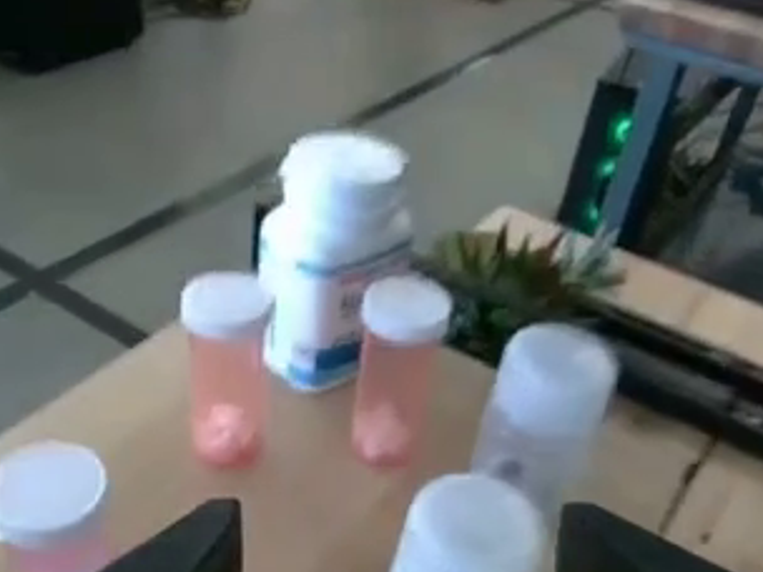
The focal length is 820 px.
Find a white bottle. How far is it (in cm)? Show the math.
Position in the image: (340, 229)
Endpoints: (335, 131), (335, 385)
Span in the image = 385 − 131 = 254 px
Actual span ≈ 9.1 cm
Distance = focal length × actual span / span in the image = 820 × 9.1 / 254 = 29.4 cm
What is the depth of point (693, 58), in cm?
144.6
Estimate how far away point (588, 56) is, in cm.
373.4
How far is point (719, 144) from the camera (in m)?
2.364
